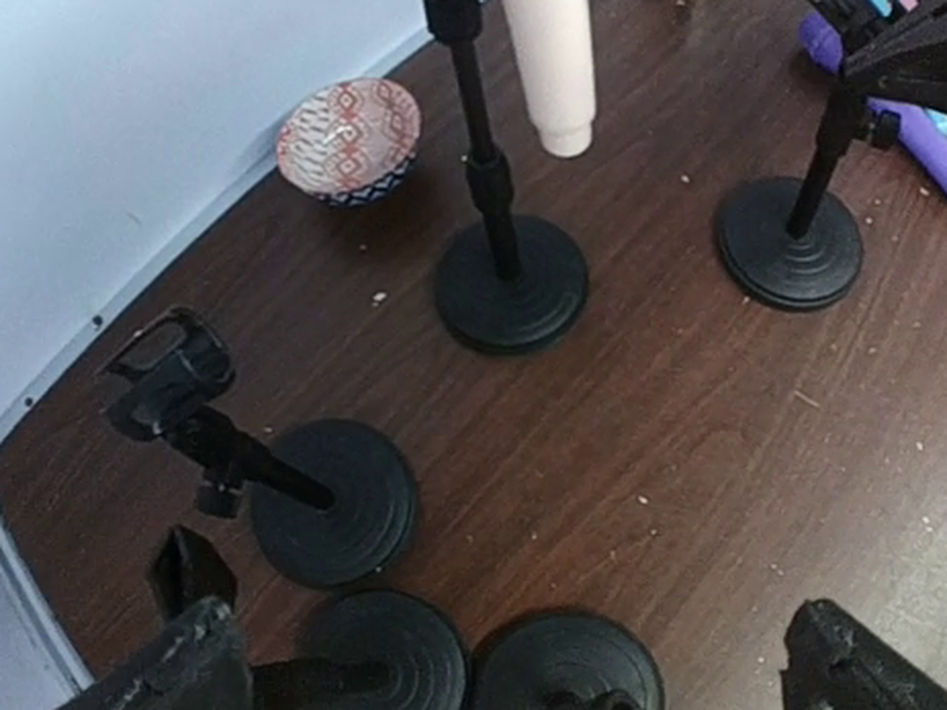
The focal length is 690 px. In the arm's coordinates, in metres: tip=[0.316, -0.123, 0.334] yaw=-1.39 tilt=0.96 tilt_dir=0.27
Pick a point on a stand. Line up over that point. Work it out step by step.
Stand: at (334, 506)
Where the gripper would land: (586, 653)
Error right in the image ≈ -0.156 m
Error up in the image ≈ 0.088 m
Image right, in the arm's axes = (cos(yaw), sin(yaw)) = (cos(-1.39), sin(-1.39)) = (0.180, -0.984)
Image up, in the arm's axes = (-sin(yaw), cos(yaw)) = (0.984, 0.180)
Move = error right × image right + error up × image up = -0.156 × (0.180, -0.984) + 0.088 × (0.984, 0.180) = (0.059, 0.169) m
New position = tip + move = (0.316, -0.123) + (0.059, 0.169) = (0.375, 0.046) m
Distance to move = √(0.059² + 0.169²) = 0.179 m
Lined up already (within 0.02 m)? 0.179 ≥ 0.02, so no
